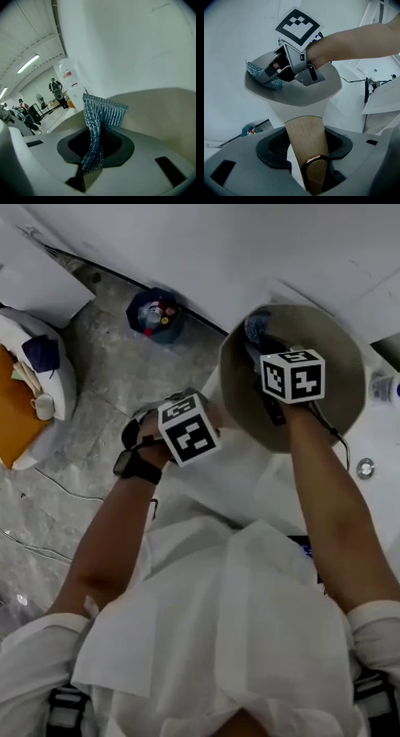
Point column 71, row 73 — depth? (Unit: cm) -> about 88.2 cm
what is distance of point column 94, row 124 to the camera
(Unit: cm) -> about 9.2 cm
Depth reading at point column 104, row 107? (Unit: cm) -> about 10.5 cm
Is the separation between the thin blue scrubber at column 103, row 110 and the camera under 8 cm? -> no
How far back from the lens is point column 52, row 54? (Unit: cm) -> about 207.4 cm
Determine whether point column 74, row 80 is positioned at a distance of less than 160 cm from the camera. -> yes
